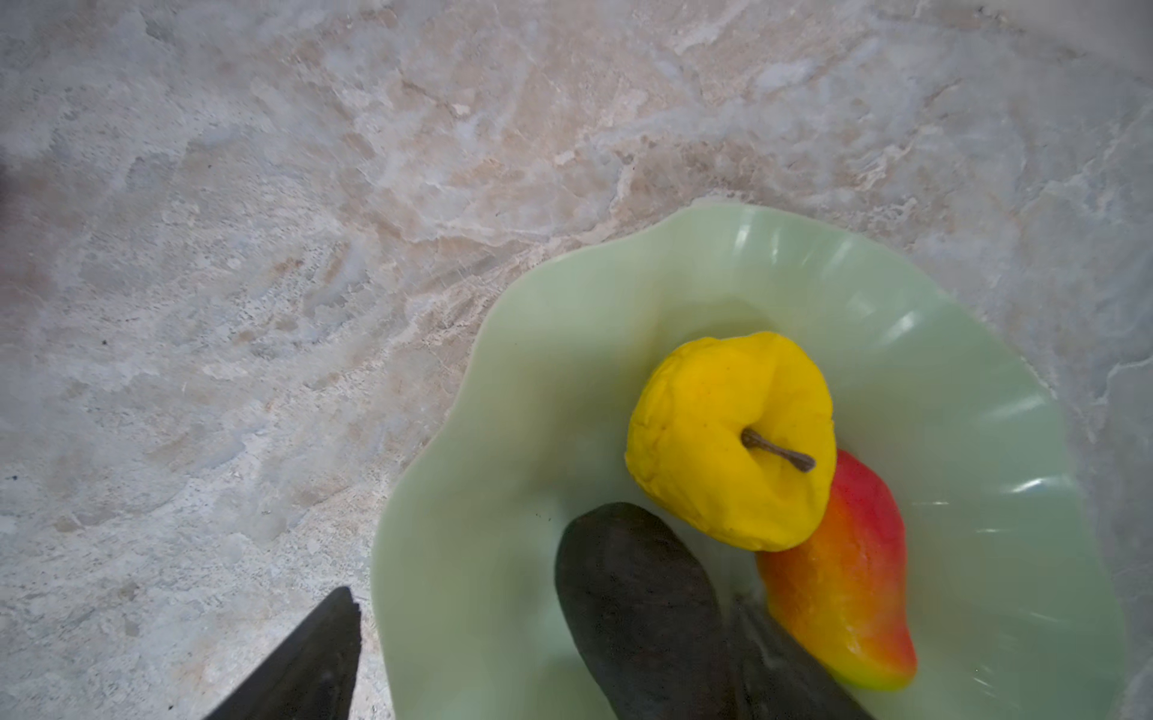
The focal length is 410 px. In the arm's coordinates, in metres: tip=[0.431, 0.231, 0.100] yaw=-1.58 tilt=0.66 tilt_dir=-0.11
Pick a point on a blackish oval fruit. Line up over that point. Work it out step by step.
Blackish oval fruit: pixel (637, 611)
Where the gripper would land: (542, 548)
Error right in the image ≈ 0.025 m
Error up in the image ≈ -0.009 m
Image right, in the arm's axes = (cos(yaw), sin(yaw)) = (cos(-1.58), sin(-1.58)) = (-0.009, -1.000)
Image up, in the arm's axes = (-sin(yaw), cos(yaw)) = (1.000, -0.009)
Move = error right * image right + error up * image up = 0.025 * (-0.009, -1.000) + (-0.009) * (1.000, -0.009) = (-0.009, -0.025) m
Goal = tip + move = (0.431, 0.231) + (-0.009, -0.025) = (0.422, 0.206) m
Length of the move = sqrt((-0.009)^2 + (-0.025)^2) = 0.027 m
Already lined up (within 0.02 m)? 0.027 >= 0.02, so no
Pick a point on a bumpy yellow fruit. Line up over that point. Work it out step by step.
Bumpy yellow fruit: pixel (704, 449)
Where the gripper would land: (542, 548)
Error right in the image ≈ 0.048 m
Error up in the image ≈ 0.034 m
Image right, in the arm's axes = (cos(yaw), sin(yaw)) = (cos(-1.58), sin(-1.58)) = (-0.009, -1.000)
Image up, in the arm's axes = (-sin(yaw), cos(yaw)) = (1.000, -0.009)
Move = error right * image right + error up * image up = 0.048 * (-0.009, -1.000) + 0.034 * (1.000, -0.009) = (0.034, -0.048) m
Goal = tip + move = (0.431, 0.231) + (0.034, -0.048) = (0.465, 0.183) m
Length of the move = sqrt(0.034^2 + (-0.048)^2) = 0.059 m
Already lined up (within 0.02 m)? 0.059 >= 0.02, so no
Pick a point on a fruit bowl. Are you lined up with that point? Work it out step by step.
Fruit bowl: pixel (748, 261)
Where the gripper would land: (542, 548)
Error right in the image ≈ 0.069 m
Error up in the image ≈ 0.096 m
Image right, in the arm's axes = (cos(yaw), sin(yaw)) = (cos(-1.58), sin(-1.58)) = (-0.009, -1.000)
Image up, in the arm's axes = (-sin(yaw), cos(yaw)) = (1.000, -0.009)
Move = error right * image right + error up * image up = 0.069 * (-0.009, -1.000) + 0.096 * (1.000, -0.009) = (0.095, -0.070) m
Goal = tip + move = (0.431, 0.231) + (0.095, -0.070) = (0.526, 0.161) m
Length of the move = sqrt(0.095^2 + (-0.070)^2) = 0.118 m
Lined up (within 0.02 m)? 0.118 >= 0.02, so no
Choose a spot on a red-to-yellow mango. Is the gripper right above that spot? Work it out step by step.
Red-to-yellow mango: pixel (848, 579)
Where the gripper would land: (542, 548)
Error right in the image ≈ 0.103 m
Error up in the image ≈ -0.006 m
Image right, in the arm's axes = (cos(yaw), sin(yaw)) = (cos(-1.58), sin(-1.58)) = (-0.009, -1.000)
Image up, in the arm's axes = (-sin(yaw), cos(yaw)) = (1.000, -0.009)
Move = error right * image right + error up * image up = 0.103 * (-0.009, -1.000) + (-0.006) * (1.000, -0.009) = (-0.007, -0.103) m
Goal = tip + move = (0.431, 0.231) + (-0.007, -0.103) = (0.424, 0.128) m
Length of the move = sqrt((-0.007)^2 + (-0.103)^2) = 0.103 m
Lined up (within 0.02 m)? 0.103 >= 0.02, so no
